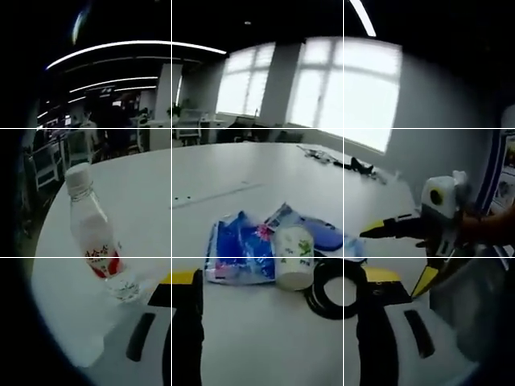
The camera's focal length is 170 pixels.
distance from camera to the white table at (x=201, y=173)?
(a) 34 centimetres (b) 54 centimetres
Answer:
b
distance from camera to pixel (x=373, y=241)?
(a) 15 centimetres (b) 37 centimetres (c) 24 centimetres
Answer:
b
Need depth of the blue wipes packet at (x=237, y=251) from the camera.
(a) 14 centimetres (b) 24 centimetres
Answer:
b
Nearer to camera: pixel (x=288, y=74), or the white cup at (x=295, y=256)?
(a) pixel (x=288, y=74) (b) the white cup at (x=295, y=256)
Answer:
b
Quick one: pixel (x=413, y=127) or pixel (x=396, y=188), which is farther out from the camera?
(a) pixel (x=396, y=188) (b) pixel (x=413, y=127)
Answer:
b
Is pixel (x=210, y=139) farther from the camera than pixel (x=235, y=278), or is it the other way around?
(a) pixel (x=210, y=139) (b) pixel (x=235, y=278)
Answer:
a
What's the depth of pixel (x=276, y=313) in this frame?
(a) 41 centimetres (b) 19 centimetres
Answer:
b
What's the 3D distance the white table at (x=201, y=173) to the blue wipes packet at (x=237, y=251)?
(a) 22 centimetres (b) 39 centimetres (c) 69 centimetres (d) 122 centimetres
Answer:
b
